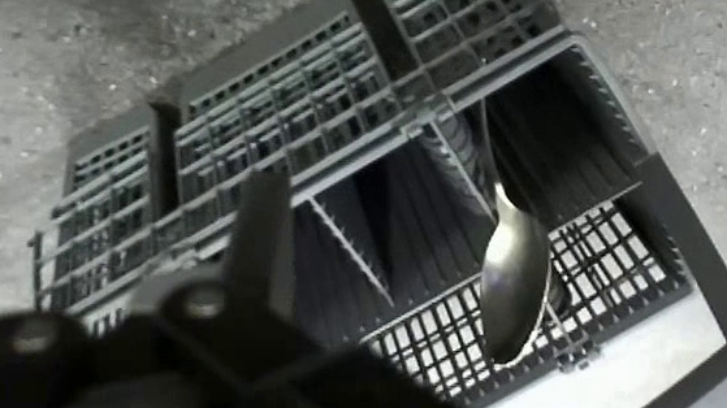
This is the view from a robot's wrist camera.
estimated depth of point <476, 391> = 40 cm
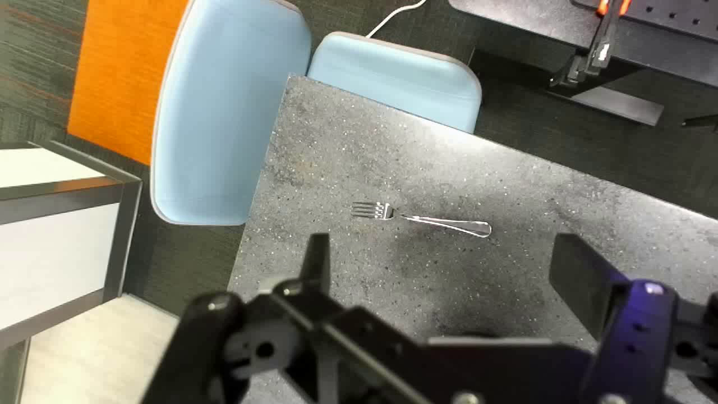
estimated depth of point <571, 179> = 54 cm
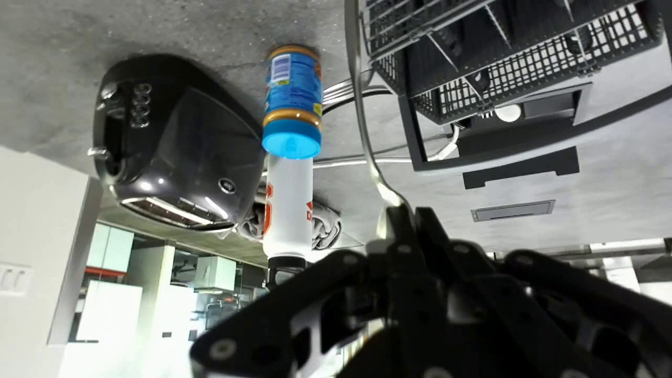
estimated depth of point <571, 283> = 11 cm
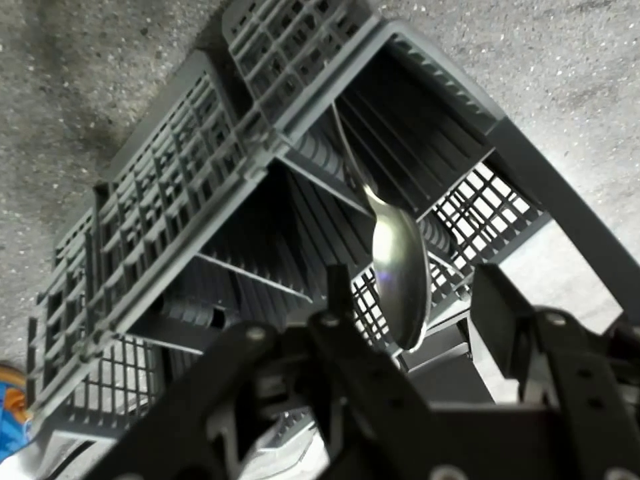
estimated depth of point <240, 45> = 20 cm
